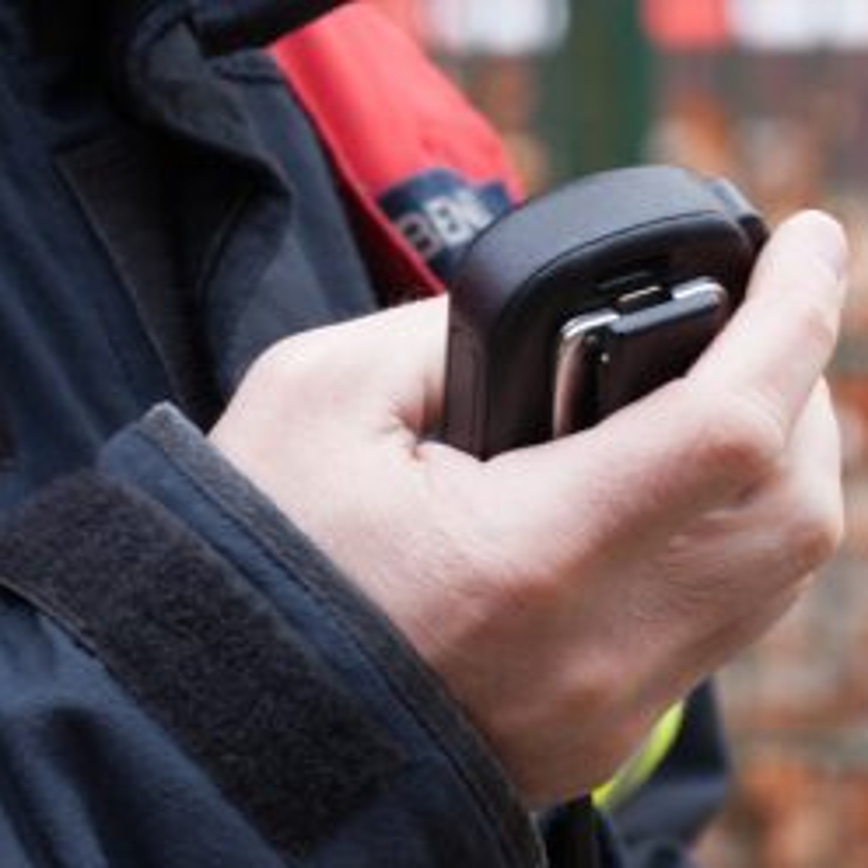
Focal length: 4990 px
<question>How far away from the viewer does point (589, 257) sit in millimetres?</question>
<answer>1042 mm.</answer>
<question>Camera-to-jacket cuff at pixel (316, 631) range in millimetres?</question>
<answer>1025 mm.</answer>
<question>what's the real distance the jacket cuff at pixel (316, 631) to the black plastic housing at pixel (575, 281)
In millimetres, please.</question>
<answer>92 mm.</answer>
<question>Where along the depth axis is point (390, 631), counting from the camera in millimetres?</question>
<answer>1025 mm.</answer>
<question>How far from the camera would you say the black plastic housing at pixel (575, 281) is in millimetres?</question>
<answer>1041 mm.</answer>
